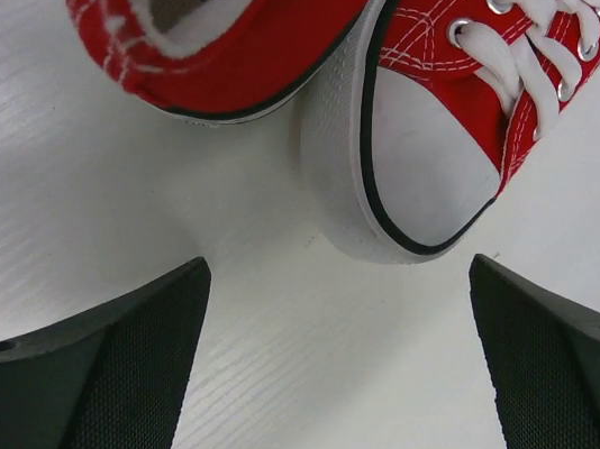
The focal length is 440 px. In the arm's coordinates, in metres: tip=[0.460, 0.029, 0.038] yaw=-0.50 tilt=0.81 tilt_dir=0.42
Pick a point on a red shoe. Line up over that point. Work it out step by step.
Red shoe: at (464, 57)
Spot straight below the gripper: (301, 245)
Gap right in the picture ≈ 0.032 m
Gap up in the picture ≈ 0.067 m
Picture right, in the arm's axes = (cos(yaw), sin(yaw)) = (cos(-0.50), sin(-0.50)) = (0.878, -0.479)
Picture up, in the arm's axes = (-sin(yaw), cos(yaw)) = (0.479, 0.878)
Move = gap right × picture right + gap up × picture up = 0.032 × (0.878, -0.479) + 0.067 × (0.479, 0.878) = (0.060, 0.043) m
New position = tip + move = (0.460, 0.029) + (0.060, 0.043) = (0.520, 0.072) m
Length of the move = √(0.060² + 0.043²) = 0.074 m
Lined up to begin with (within 0.02 m)? 0.074 ≥ 0.02, so no
